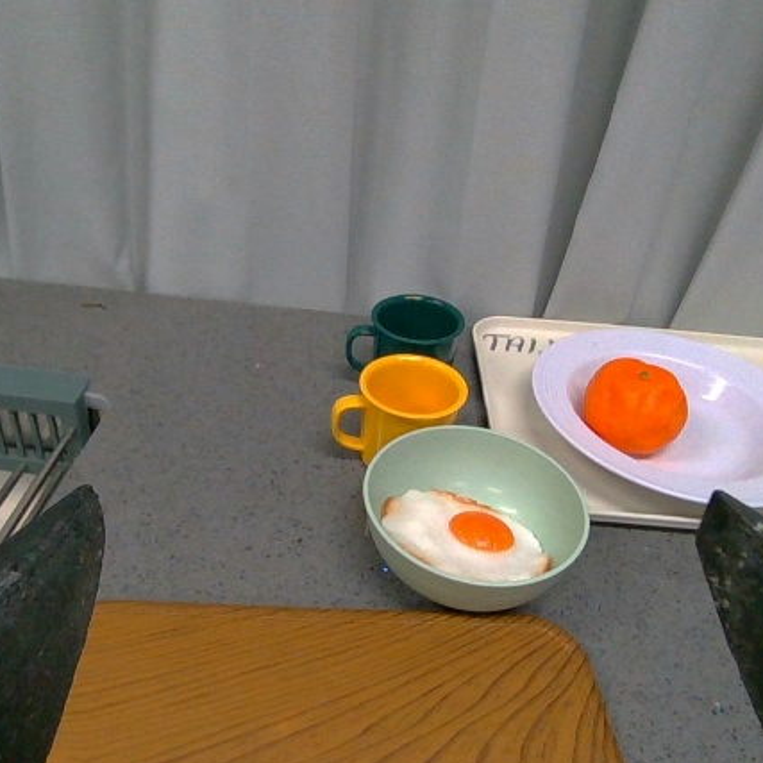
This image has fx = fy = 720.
I'm about to grab the orange. How wide is it, in centimeters? Answer: 7.4
Can you tell me which is farther away, the plate or the pale green bowl? Answer: plate
I need to know which is nearer the camera, the orange or the wooden board. Answer: wooden board
